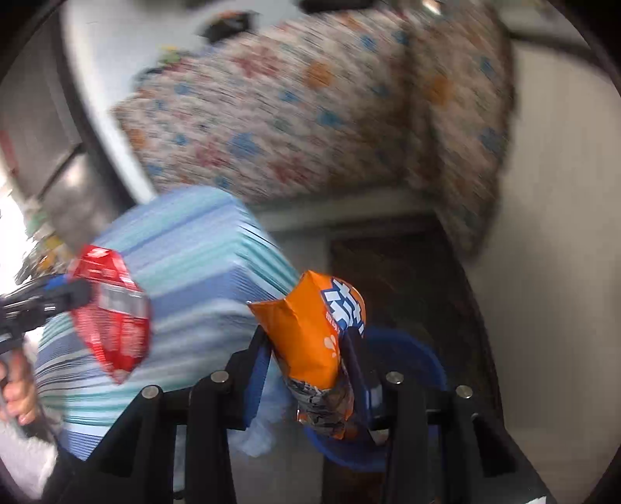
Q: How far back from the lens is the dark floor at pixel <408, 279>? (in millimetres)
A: Its depth is about 714 mm.
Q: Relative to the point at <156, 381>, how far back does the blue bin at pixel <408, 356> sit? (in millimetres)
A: The blue bin at pixel <408, 356> is 203 mm farther back.
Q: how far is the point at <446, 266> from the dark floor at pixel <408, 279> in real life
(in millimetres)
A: approx 154 mm
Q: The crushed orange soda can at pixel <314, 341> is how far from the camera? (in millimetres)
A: Estimated at 96 mm.
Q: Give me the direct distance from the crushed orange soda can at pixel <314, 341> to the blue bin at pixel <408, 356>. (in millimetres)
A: It's about 382 mm.
